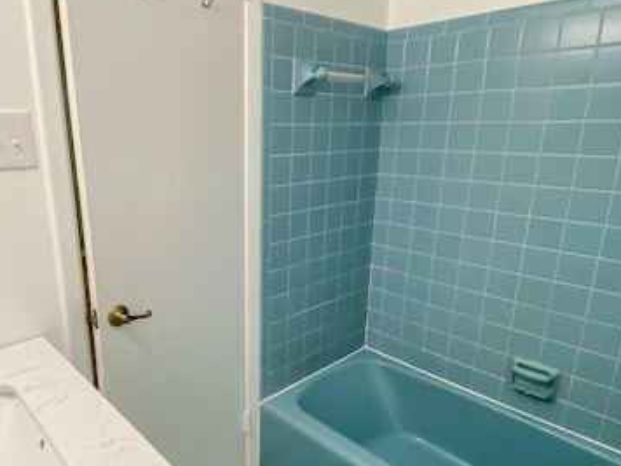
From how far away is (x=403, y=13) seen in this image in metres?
1.92

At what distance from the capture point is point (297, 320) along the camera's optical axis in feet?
5.97

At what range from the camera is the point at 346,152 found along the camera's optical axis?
1867mm

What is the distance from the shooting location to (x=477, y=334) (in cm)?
191

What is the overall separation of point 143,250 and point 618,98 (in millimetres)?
1488

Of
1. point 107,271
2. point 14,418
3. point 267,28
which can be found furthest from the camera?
point 267,28

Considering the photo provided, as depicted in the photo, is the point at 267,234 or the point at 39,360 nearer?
the point at 39,360

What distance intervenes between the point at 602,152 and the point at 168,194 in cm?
135

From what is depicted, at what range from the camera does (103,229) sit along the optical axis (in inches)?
45.1

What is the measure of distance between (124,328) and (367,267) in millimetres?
1204

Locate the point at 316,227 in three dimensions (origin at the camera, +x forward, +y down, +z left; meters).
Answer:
(1.81, -0.02, -0.01)

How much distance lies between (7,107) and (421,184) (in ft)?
5.02

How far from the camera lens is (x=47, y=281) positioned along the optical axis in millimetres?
1076

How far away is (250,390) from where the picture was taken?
67.1 inches

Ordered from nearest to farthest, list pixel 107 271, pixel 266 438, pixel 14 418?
pixel 14 418
pixel 107 271
pixel 266 438

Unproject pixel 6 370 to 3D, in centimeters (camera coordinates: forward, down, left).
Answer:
(91, 32, 70)

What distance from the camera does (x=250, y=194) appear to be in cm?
154

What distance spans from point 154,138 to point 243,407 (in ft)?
3.53

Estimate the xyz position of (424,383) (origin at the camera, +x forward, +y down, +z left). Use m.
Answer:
(2.01, 0.65, -0.47)

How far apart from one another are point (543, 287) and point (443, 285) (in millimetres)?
351

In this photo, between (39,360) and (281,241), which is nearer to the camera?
(39,360)

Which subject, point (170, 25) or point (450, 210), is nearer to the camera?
point (170, 25)

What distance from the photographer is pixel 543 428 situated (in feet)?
5.82
